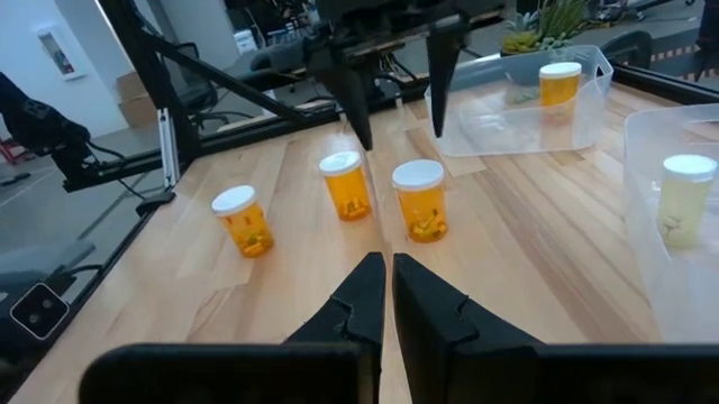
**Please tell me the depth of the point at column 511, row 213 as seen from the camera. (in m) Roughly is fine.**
Somewhere near 0.35 meters.

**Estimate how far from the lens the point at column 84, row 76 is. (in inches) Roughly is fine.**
Approximately 159 inches.

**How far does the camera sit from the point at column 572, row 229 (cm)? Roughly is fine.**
I'd say 31 centimeters.

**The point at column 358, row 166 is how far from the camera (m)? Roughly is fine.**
It's roughly 0.38 meters from the lens.

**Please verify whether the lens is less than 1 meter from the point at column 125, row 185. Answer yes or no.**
yes

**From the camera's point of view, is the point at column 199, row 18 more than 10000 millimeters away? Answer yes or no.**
no

